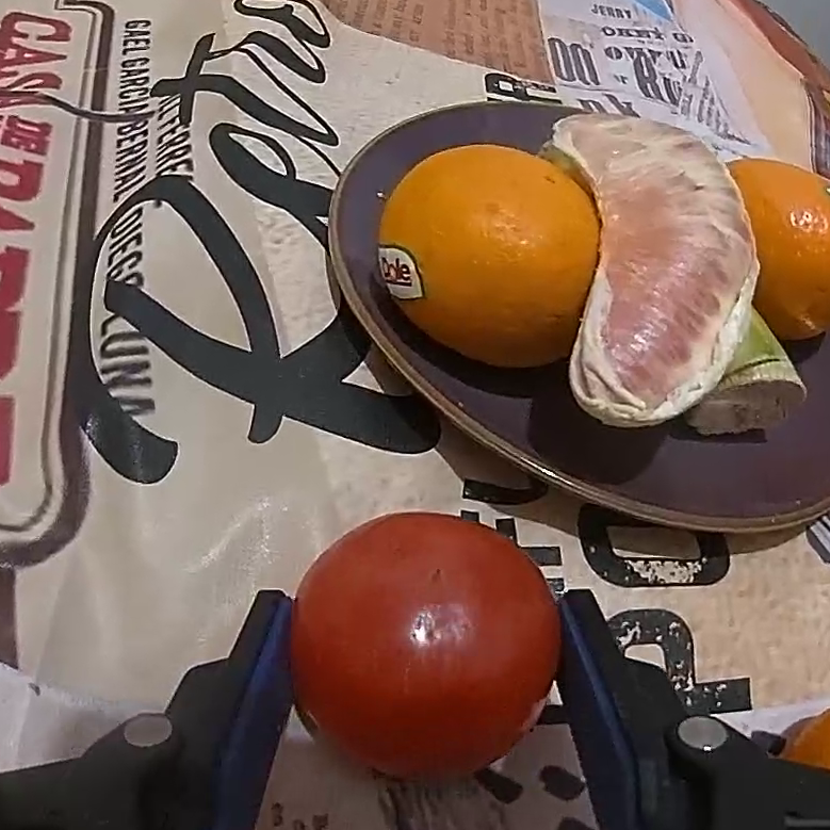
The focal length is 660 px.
Q1. Were the photo printed and hung upside down on a wall, which of the orange seen at (489, 236) or the red tomato seen at (424, 625) would be seen nearer the floor?
A1. the orange

Q2. If the photo is trimmed a little at a time from the bottom, which of the orange seen at (489, 236) or the red tomato seen at (424, 625) gets cut off first?
A2. the red tomato

